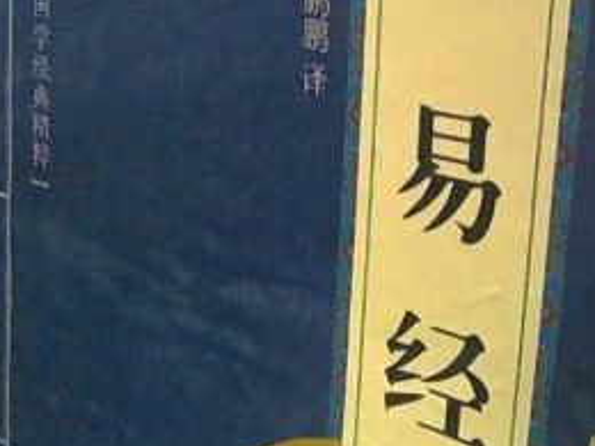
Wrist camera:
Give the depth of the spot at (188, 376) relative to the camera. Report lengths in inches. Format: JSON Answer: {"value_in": 6.0}
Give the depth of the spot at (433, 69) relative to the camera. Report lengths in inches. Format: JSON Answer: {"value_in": 4.5}
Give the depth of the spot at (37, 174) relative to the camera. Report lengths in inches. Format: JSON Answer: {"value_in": 6.7}
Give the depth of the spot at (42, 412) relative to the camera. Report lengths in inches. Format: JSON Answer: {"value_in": 7.1}
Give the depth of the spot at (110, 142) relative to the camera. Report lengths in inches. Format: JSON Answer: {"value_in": 6.2}
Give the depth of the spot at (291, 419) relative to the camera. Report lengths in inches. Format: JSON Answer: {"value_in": 5.5}
